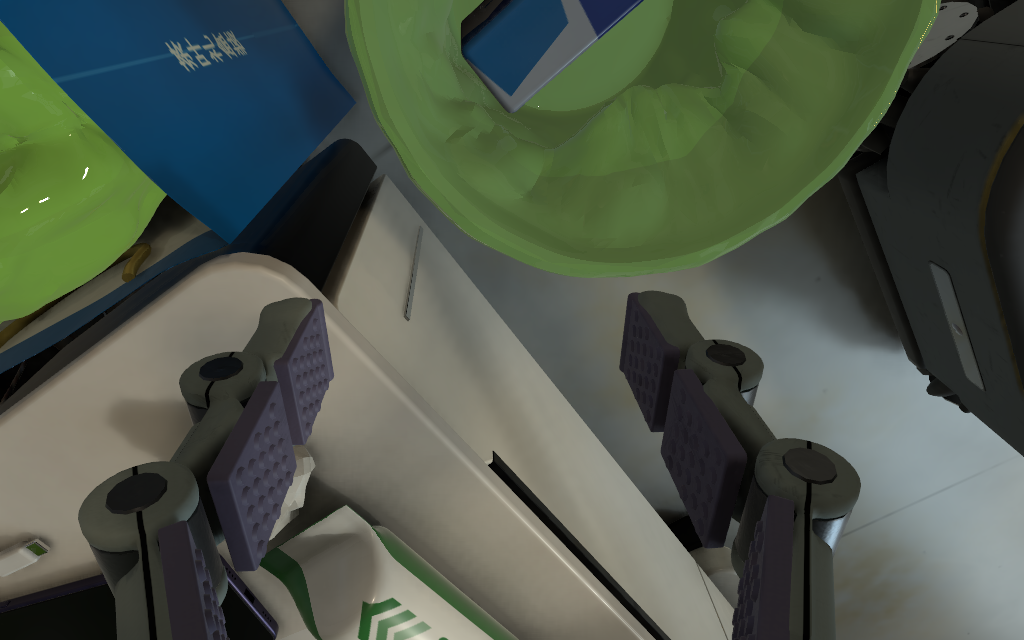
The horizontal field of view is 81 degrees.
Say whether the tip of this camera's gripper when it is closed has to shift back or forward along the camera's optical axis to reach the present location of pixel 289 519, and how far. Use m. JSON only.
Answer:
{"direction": "forward", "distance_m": 0.117}

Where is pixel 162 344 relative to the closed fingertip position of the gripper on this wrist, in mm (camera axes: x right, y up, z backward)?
(-128, 0, -92)

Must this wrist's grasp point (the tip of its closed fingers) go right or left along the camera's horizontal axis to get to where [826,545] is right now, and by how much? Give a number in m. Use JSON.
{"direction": "right", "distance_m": 0.055}

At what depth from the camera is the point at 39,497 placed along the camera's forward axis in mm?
264

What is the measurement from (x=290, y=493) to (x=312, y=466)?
2.0 cm

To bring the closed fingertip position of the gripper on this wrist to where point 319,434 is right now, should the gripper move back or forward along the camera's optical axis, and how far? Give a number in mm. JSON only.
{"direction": "forward", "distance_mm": 119}

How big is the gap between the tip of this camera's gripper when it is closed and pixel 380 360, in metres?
0.121

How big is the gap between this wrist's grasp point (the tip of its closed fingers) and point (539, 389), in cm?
36.4

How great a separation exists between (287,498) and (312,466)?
0.021 meters

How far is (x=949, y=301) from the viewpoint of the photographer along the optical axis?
0.469 meters

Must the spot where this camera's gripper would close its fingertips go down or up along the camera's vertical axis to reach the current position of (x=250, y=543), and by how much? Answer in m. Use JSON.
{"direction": "down", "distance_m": 0.027}

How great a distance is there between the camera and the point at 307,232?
296mm

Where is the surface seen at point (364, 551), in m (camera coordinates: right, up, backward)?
(-0.063, -0.098, -0.254)

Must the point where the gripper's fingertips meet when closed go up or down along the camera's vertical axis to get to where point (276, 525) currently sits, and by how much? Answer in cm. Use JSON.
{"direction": "down", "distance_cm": 7.3}

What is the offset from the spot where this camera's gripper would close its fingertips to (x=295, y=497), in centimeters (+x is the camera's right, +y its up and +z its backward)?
(-8.1, -6.3, -10.6)

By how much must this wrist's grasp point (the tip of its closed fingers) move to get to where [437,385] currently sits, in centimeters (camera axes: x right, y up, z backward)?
(-3.2, -2.5, -17.8)

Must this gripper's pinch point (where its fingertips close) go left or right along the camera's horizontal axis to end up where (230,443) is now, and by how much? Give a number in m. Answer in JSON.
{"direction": "left", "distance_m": 0.038}

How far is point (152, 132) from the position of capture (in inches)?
9.81

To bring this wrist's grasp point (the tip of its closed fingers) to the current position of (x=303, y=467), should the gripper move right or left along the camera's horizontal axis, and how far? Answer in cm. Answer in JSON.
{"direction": "left", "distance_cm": 7.8}

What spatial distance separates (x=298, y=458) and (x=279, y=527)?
0.031 m
